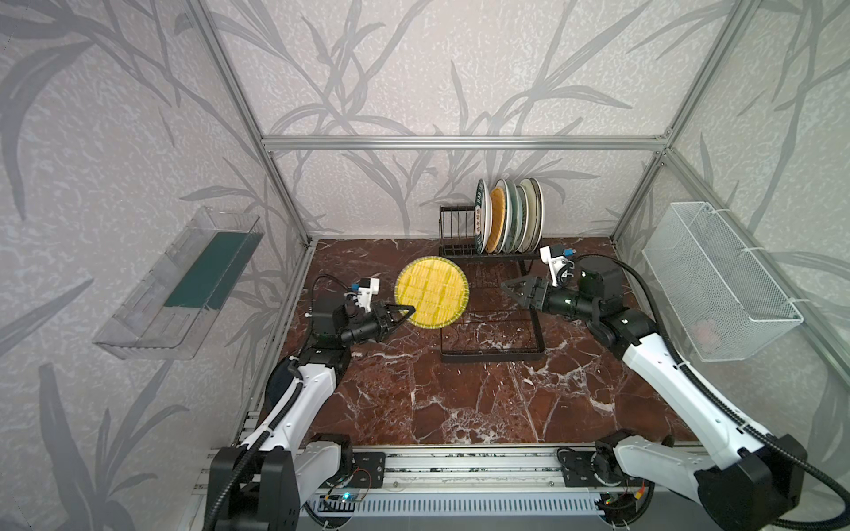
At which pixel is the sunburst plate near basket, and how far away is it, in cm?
(527, 182), 84.8 cm
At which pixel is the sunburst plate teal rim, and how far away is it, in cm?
(536, 186), 81.1 cm
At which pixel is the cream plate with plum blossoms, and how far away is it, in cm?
(536, 204), 79.2 cm
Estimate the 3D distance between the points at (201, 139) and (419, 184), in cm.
59.6
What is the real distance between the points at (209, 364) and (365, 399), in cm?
39.0
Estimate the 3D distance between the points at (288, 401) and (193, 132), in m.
0.65
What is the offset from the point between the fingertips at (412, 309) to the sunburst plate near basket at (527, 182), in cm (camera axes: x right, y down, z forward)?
29.2, -32.2, 6.9
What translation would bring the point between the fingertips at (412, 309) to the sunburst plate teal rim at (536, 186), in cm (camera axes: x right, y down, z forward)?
30.6, -30.2, 3.2
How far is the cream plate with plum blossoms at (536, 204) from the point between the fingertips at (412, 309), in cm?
39.4
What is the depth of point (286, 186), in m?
1.09
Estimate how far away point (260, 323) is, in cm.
101.4
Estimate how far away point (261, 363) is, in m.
0.99
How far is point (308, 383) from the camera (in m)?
0.55
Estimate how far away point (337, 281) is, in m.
0.76
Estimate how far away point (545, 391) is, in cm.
88.2
